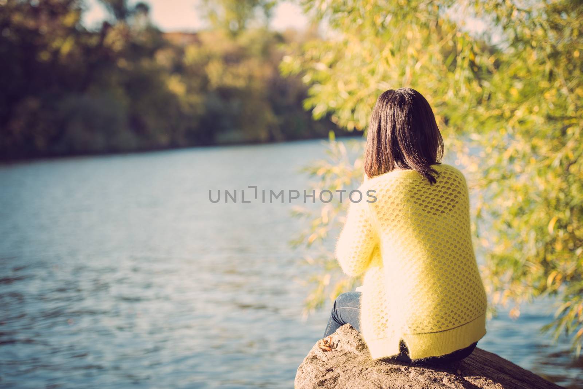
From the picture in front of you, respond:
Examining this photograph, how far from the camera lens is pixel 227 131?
61.8 m

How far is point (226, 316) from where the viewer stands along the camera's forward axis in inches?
368

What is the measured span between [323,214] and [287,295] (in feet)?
13.4

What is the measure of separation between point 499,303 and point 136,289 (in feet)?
22.0

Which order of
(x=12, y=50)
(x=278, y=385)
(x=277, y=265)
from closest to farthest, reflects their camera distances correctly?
(x=278, y=385) → (x=277, y=265) → (x=12, y=50)

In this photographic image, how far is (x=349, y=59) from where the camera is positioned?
6.72 meters

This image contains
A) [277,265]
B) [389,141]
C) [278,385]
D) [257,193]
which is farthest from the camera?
[257,193]

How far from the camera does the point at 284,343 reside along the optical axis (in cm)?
804

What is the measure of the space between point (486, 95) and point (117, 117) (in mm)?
47231

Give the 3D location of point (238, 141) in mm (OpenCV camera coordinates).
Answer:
(-5640, -5640, 61875)

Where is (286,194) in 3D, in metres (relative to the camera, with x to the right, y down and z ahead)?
(-0.18, -0.01, 22.62)

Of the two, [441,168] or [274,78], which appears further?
[274,78]

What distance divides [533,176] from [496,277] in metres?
1.41

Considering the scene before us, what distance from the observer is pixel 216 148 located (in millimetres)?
58344

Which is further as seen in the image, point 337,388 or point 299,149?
point 299,149

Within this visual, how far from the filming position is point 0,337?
8469mm

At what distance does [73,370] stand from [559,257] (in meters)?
5.92

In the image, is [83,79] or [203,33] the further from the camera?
[203,33]

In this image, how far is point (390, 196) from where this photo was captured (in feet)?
8.79

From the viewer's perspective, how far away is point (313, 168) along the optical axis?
642cm

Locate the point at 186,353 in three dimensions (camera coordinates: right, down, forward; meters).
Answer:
(-1.42, 2.14, 7.79)

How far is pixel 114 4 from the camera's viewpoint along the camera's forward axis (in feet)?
212

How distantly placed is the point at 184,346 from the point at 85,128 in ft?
140
